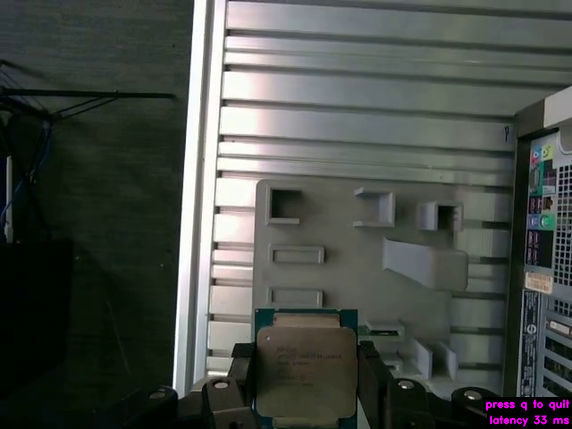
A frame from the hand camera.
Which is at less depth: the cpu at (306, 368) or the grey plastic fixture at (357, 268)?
Measured from the camera, the closer of the cpu at (306, 368) and the grey plastic fixture at (357, 268) is the cpu.
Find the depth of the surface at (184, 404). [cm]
As far as I can tell, the surface at (184, 404) is 10.9cm from the camera.
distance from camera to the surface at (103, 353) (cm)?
As far as I can tell, the surface at (103, 353) is 123.8cm from the camera.
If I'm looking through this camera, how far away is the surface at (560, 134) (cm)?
In camera coordinates, the surface at (560, 134) has a depth of 33.6cm.
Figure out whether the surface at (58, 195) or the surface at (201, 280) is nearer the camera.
When the surface at (201, 280) and the surface at (58, 195) are compared by distance to the camera, the closer is the surface at (201, 280).
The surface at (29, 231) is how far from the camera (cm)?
The distance between the lens and the surface at (29, 231) is 123.0cm.
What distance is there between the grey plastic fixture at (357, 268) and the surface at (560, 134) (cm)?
The grey plastic fixture at (357, 268) and the surface at (560, 134) sit about 23.5cm from each other.
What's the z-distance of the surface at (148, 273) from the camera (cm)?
The camera's distance to the surface at (148, 273) comes out to 123.8cm.
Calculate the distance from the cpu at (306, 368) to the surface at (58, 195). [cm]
The distance separating the cpu at (306, 368) and the surface at (58, 195) is roughly 137.6cm.
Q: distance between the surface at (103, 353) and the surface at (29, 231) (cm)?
The estimated distance from the surface at (29, 231) to the surface at (103, 353) is 50.2cm.
